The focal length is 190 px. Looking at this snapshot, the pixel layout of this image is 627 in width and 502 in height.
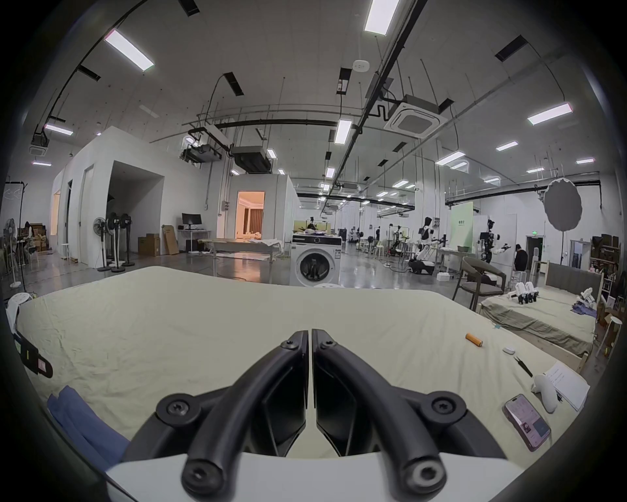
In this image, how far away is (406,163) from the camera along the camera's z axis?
290.33 inches

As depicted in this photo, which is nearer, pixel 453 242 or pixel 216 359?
pixel 216 359

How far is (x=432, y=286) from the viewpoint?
3.352m

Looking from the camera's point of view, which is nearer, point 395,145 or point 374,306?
point 374,306

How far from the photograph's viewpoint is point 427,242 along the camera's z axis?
4.425 metres

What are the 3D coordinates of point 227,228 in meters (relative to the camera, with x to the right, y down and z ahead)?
(-3.483, -0.926, 6.903)

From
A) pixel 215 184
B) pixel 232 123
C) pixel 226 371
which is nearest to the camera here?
pixel 226 371

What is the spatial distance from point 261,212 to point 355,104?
5.363 meters

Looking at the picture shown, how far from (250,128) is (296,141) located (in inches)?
96.15

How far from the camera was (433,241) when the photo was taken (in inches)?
173.19

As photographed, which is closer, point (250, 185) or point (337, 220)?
point (250, 185)

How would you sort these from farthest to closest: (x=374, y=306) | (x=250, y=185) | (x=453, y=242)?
(x=250, y=185), (x=453, y=242), (x=374, y=306)

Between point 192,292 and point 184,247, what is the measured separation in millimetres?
6029

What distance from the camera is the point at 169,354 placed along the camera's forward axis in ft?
1.063

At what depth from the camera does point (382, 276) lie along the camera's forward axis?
415.0cm

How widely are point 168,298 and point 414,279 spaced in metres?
4.531

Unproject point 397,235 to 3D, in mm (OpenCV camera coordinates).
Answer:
(3690, -717, 7670)

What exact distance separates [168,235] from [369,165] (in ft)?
30.031

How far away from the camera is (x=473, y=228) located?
3.781 m

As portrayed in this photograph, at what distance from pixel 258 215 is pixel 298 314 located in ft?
23.358

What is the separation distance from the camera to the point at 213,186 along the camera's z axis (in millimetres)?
6074

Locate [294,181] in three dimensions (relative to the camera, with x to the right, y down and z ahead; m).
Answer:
(-0.940, -3.426, 8.677)

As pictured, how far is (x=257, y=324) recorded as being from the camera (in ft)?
1.866
